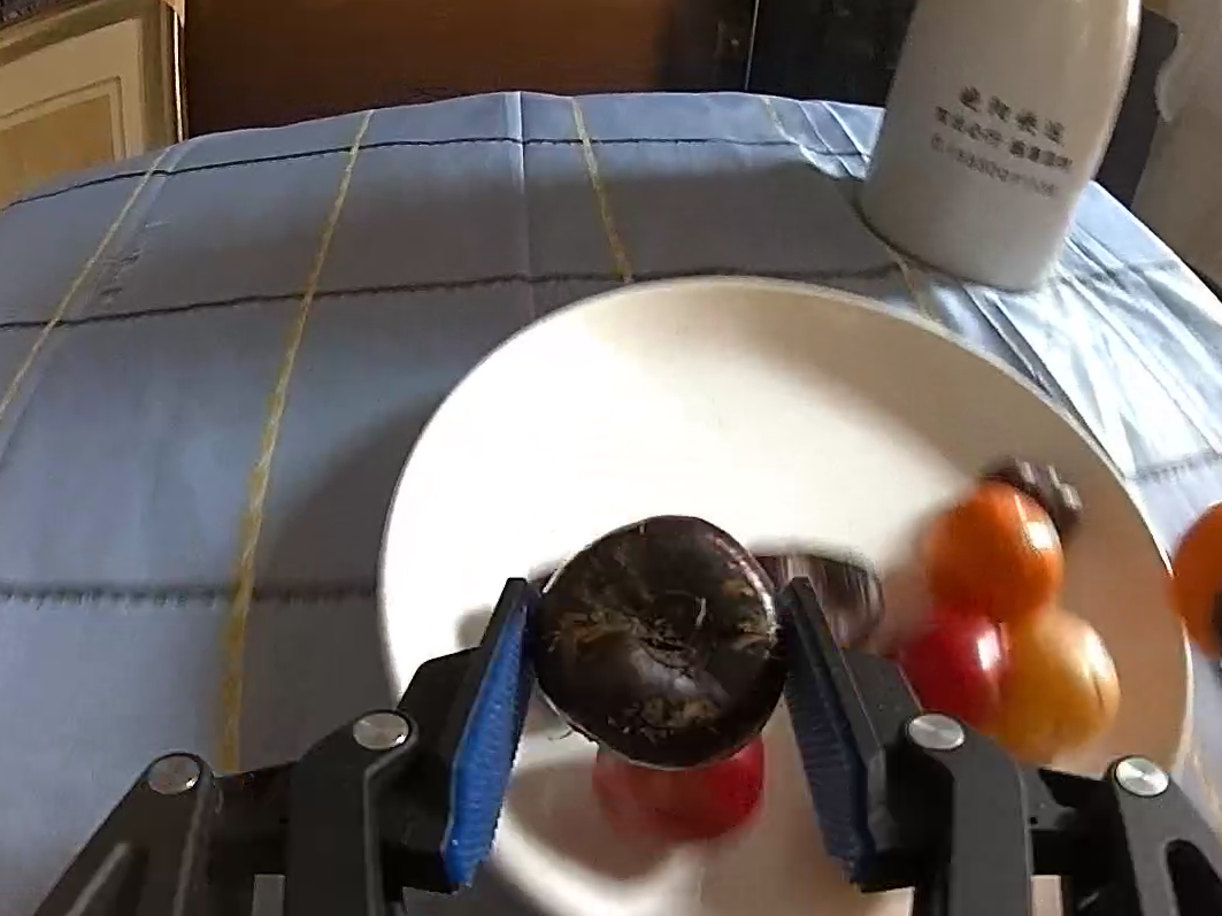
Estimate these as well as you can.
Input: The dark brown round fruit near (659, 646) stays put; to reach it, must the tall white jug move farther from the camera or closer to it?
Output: closer
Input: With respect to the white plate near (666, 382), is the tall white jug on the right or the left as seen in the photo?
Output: right
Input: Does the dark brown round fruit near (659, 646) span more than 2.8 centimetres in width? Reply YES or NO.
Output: YES
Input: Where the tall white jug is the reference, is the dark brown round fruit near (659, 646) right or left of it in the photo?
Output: left
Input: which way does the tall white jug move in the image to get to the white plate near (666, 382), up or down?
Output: down
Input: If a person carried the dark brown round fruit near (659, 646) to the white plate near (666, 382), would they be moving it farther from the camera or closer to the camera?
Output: farther
